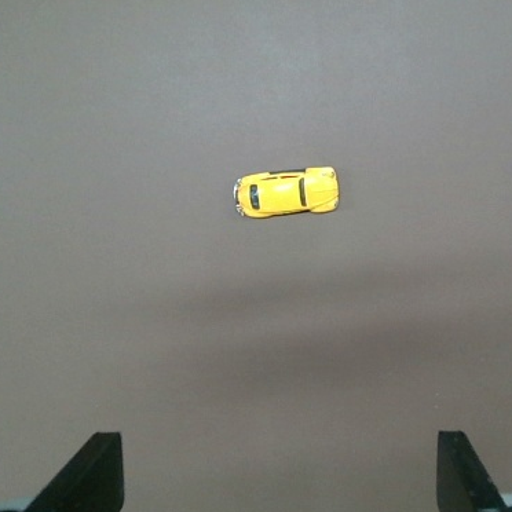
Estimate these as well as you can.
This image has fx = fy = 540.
In the wrist camera frame, the gripper points at the yellow beetle car by going up.
Measured along the approach axis, the fingertips are short of the yellow beetle car by 39.8cm.
